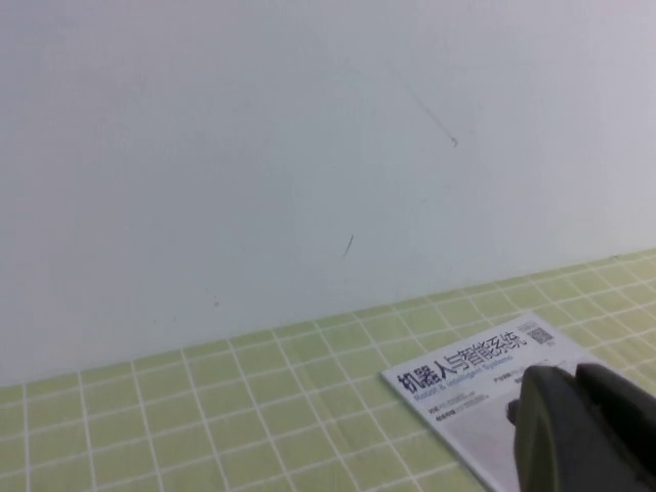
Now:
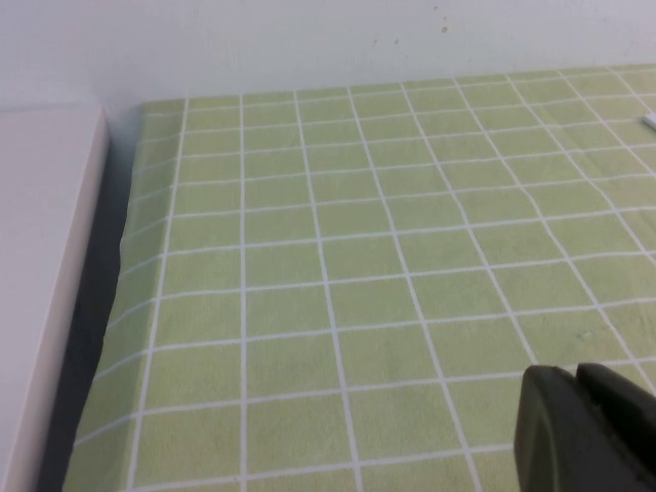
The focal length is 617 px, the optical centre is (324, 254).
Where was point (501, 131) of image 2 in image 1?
[270, 402]
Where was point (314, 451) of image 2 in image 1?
out of view
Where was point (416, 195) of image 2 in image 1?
out of view
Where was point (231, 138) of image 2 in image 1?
[13, 443]
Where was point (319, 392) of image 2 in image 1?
out of view
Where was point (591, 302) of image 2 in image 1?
out of view
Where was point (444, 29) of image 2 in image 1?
[215, 302]
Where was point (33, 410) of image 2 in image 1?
out of view
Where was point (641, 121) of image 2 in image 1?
[379, 377]
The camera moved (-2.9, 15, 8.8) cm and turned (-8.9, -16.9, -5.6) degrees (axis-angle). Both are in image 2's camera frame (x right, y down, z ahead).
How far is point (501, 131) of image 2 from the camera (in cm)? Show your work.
Match in image 1: (270, 402)
Lens distortion: small
Without the rotation = (270, 402) rotated by (8.9, 16.9, 5.6) degrees = (444, 308)
Shift in y = 308 - 131 = 177 px
Pixels from centre = 308 - 254 = 54 px
Depth = (focal length * move down - pixels from centre * move ahead) / shift = (617 * 15 - 54 * 8.8) / 177 = (9255 - 475.2) / 177 = 8779.8 / 177 = 49.6 cm
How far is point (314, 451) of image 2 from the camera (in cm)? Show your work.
Match in image 1: out of view, so can't triangulate
Estimated depth ~ 28.6 cm
